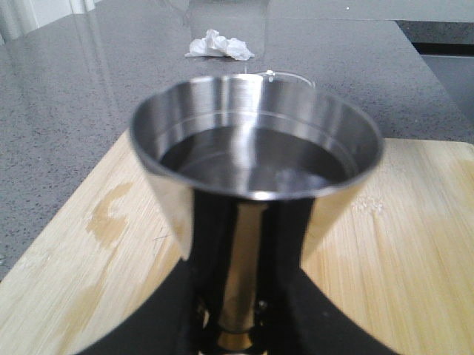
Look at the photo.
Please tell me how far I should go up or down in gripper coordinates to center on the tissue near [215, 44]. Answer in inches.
1.9 in up
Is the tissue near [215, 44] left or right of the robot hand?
left
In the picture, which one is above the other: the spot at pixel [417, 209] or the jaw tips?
the spot at pixel [417, 209]
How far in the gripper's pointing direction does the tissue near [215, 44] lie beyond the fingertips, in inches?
16.4 in
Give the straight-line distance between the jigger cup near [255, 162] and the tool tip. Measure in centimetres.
4.1 cm
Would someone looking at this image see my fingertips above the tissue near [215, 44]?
no
